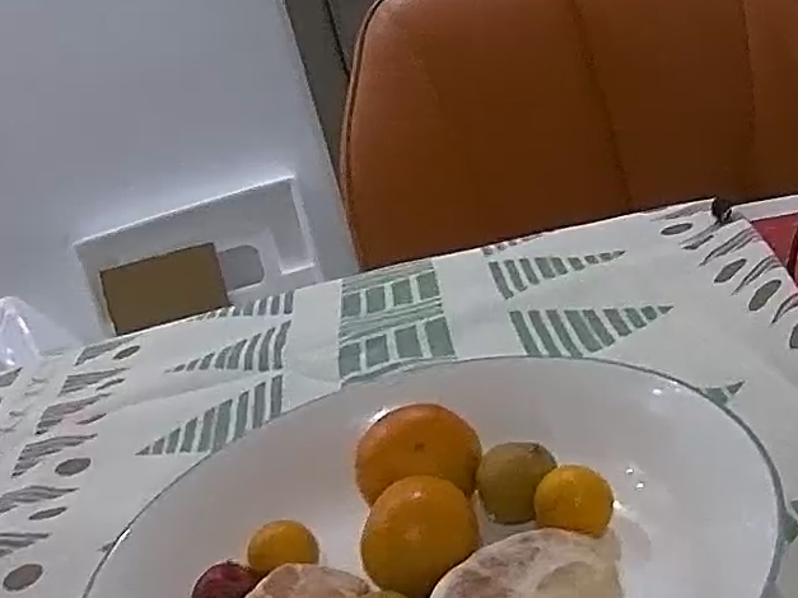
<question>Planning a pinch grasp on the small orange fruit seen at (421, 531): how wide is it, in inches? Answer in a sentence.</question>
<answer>The width of the small orange fruit seen at (421, 531) is 1.5 inches.</answer>
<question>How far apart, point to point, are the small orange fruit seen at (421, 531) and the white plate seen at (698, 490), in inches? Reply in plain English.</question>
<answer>Straight-line distance, the small orange fruit seen at (421, 531) to the white plate seen at (698, 490): 3.2 inches.</answer>
